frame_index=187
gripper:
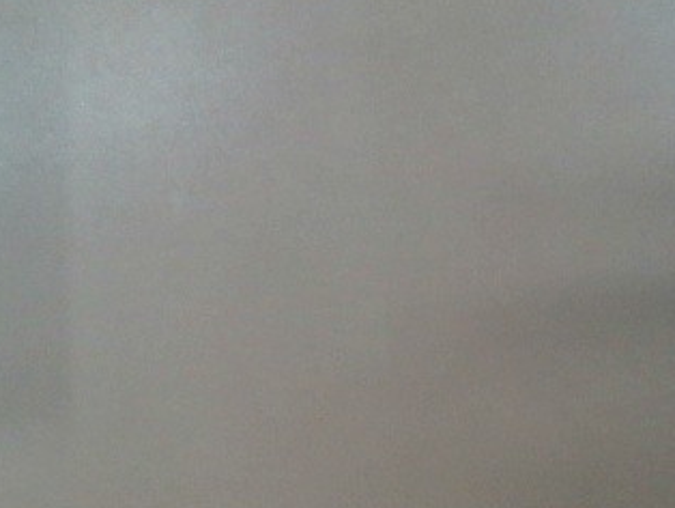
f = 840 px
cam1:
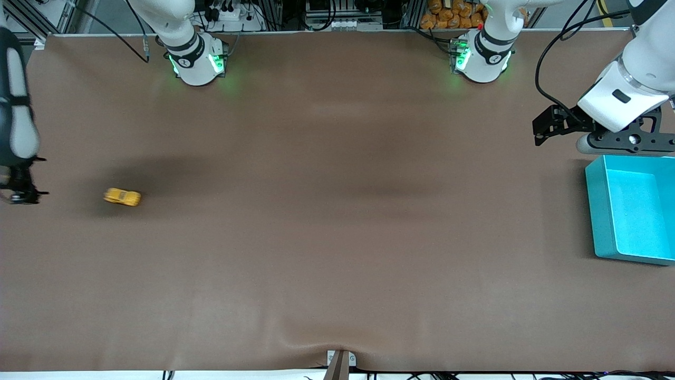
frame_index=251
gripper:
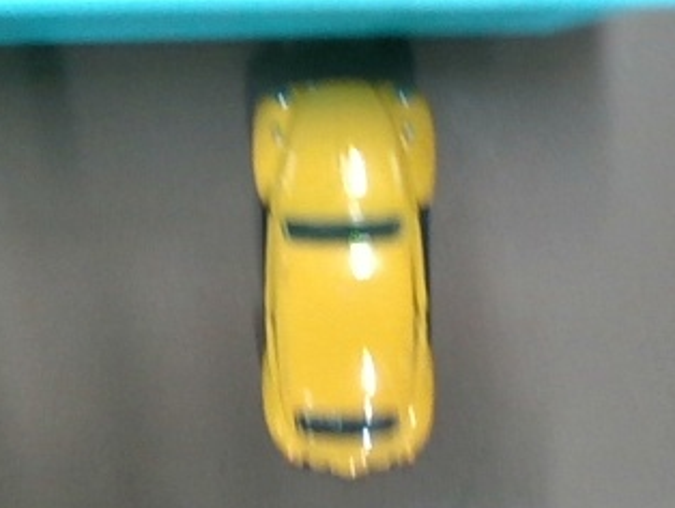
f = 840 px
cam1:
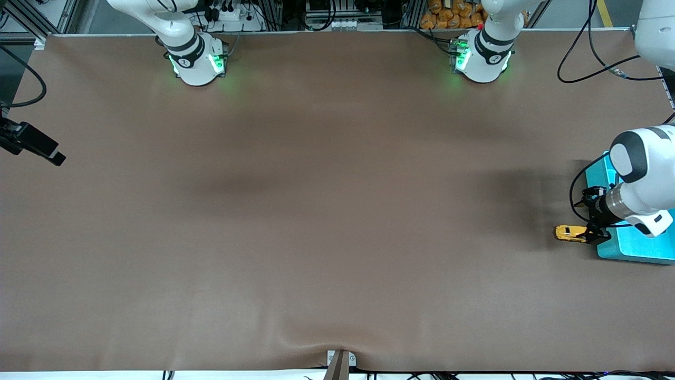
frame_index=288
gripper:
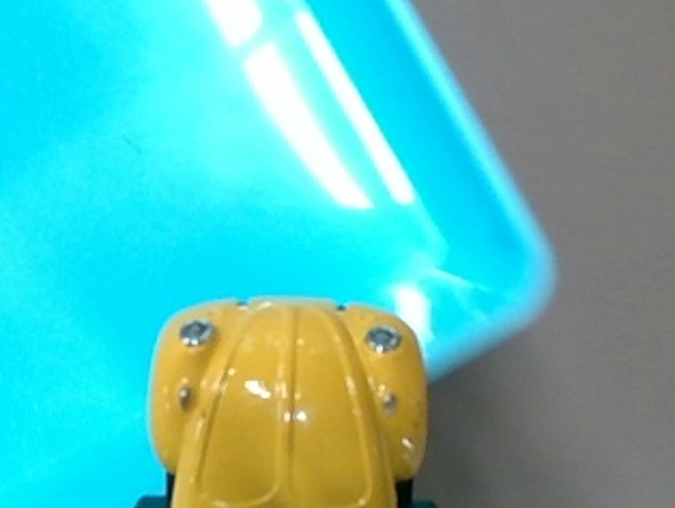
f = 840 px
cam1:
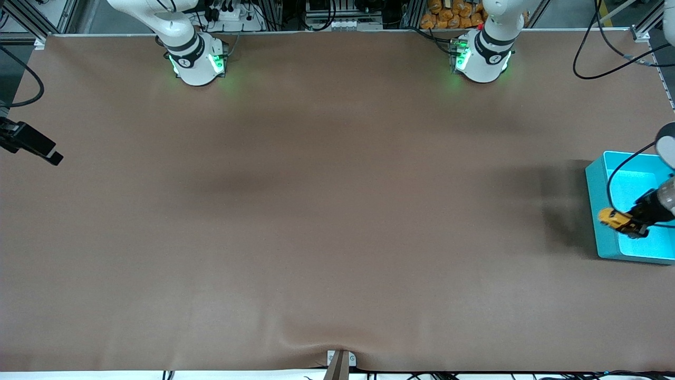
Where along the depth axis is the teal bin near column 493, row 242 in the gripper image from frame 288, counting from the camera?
I'd estimate 22.6 centimeters.
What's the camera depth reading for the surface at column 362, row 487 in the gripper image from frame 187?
Close to 62.2 centimeters.
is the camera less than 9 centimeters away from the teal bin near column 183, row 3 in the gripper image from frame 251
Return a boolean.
False
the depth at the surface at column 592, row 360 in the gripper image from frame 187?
59.7 centimeters.
